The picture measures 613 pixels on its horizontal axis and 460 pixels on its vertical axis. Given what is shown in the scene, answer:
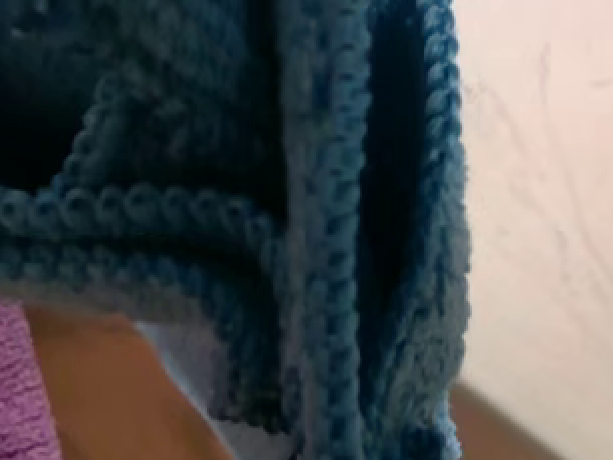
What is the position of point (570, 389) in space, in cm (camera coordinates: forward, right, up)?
(56.0, 23.5, -14.2)

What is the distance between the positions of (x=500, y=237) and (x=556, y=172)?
71 millimetres

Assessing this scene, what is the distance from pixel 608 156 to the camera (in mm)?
300

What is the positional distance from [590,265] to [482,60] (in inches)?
7.12

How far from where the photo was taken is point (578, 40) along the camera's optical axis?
0.814 ft

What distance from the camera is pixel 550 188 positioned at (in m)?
0.330

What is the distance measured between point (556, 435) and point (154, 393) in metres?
0.513

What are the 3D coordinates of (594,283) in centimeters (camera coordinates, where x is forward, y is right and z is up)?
(40.1, 18.5, -3.5)

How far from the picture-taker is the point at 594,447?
688 millimetres

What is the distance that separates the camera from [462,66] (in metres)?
0.273

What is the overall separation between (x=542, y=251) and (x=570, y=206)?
0.165 feet

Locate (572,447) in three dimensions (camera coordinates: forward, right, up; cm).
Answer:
(70.2, 29.6, -24.2)

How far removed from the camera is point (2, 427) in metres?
0.187

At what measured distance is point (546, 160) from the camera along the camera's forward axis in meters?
0.313

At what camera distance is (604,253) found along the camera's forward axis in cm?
37.0

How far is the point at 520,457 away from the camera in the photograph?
62.2 centimetres

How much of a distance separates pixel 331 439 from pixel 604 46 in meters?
0.237
